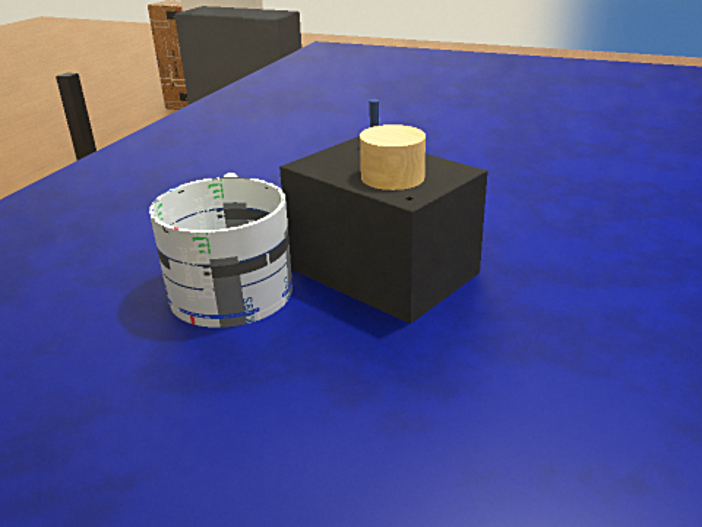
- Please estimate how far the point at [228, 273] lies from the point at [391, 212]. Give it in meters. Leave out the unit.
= 0.091
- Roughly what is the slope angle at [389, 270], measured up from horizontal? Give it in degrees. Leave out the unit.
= 90
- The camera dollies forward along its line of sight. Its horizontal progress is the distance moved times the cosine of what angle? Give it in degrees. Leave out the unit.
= 30
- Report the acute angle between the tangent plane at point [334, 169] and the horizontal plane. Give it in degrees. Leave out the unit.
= 0
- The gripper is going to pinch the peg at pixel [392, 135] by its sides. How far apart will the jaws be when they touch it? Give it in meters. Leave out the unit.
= 0.036
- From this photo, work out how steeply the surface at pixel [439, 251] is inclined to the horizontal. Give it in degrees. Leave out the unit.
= 90
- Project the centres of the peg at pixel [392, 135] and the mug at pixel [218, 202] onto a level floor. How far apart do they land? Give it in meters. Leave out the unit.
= 0.097
